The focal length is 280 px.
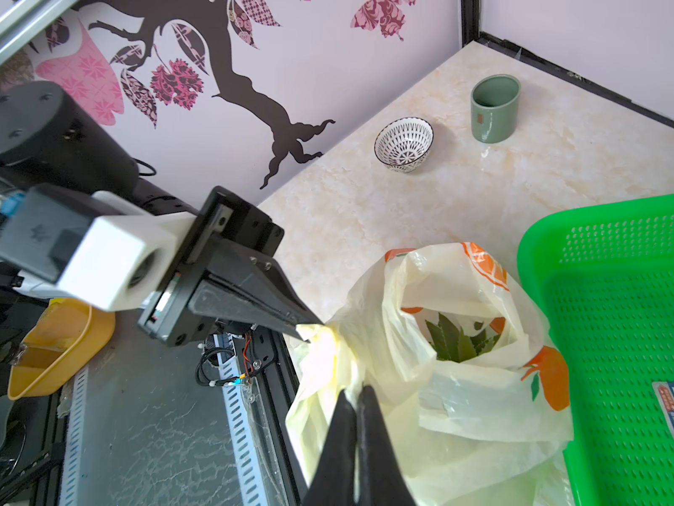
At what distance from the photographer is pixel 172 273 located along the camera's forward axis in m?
0.189

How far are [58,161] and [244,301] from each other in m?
0.125

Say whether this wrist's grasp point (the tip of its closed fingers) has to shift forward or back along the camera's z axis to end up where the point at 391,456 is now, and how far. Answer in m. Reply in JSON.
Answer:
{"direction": "back", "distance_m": 0.031}

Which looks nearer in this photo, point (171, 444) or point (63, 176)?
point (63, 176)

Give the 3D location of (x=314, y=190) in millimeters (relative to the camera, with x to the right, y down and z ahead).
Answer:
(-52, -136, 657)

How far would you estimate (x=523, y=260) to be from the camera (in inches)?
13.03

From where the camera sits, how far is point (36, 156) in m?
0.158

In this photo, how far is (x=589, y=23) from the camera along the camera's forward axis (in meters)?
0.456

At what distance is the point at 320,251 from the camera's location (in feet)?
1.897

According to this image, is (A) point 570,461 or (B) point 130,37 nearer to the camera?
(A) point 570,461

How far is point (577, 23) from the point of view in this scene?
1.544ft

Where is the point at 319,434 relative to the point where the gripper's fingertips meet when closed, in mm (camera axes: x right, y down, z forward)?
(-14, 29, 35)

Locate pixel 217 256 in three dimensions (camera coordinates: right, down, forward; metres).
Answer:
(-0.075, 0.002, 0.184)

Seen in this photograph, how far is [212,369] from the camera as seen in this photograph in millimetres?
563

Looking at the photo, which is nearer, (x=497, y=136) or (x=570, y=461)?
(x=570, y=461)

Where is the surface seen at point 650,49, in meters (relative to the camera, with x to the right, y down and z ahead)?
(0.494, -0.298, 0.404)

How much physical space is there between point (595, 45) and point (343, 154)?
504 millimetres

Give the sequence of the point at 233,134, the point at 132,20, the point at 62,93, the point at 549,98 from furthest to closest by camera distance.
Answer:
the point at 233,134 > the point at 549,98 > the point at 132,20 > the point at 62,93

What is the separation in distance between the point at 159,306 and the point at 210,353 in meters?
0.435

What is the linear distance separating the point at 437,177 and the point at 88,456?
0.854 meters

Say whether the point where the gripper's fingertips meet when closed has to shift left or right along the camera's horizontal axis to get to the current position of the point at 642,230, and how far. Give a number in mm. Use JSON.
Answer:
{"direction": "right", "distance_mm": 362}

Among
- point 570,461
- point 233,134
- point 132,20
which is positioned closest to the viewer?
point 570,461

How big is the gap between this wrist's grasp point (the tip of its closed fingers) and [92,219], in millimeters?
119

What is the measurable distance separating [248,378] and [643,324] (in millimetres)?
569

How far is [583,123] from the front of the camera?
1.521ft

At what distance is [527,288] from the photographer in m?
0.317

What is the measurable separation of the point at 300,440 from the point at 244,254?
10.7 cm
